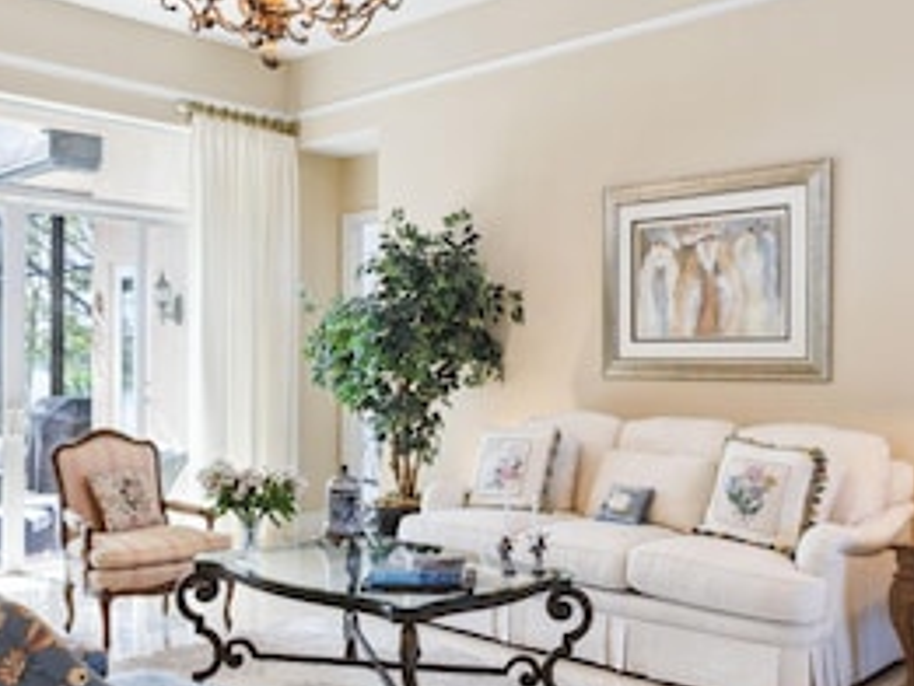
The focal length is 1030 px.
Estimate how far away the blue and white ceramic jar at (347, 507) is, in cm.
428.9
